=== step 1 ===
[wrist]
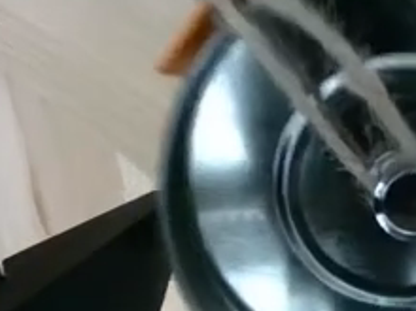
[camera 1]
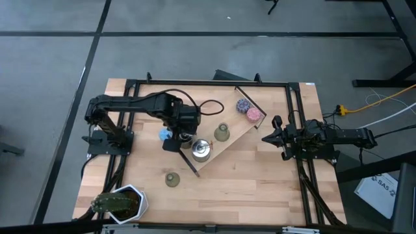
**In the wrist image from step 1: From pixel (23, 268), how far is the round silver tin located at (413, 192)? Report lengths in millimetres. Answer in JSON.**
{"answer_mm": 49}

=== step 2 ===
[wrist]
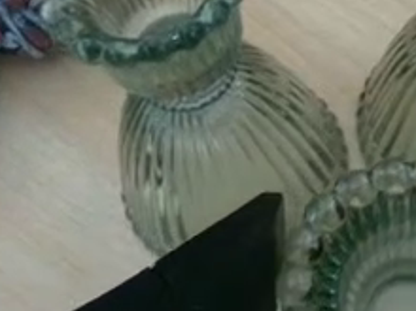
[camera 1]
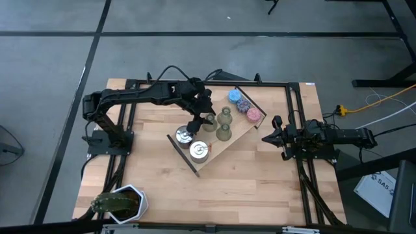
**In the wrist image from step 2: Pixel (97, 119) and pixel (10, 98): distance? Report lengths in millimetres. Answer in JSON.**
{"answer_mm": 33}

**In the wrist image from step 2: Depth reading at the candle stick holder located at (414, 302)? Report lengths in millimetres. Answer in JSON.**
{"answer_mm": 87}

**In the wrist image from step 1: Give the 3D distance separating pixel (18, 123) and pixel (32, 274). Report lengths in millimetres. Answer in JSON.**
{"answer_mm": 294}

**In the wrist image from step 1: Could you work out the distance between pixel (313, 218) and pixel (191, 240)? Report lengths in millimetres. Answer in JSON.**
{"answer_mm": 18}

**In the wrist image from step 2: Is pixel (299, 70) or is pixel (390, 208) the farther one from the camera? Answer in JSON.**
{"answer": "pixel (299, 70)"}

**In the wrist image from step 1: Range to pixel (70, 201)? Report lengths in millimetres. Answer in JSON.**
{"answer_mm": 364}

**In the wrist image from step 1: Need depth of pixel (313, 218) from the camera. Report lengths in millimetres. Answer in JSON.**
{"answer_mm": 88}

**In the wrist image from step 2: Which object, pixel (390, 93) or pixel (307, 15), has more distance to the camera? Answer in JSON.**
{"answer": "pixel (307, 15)"}

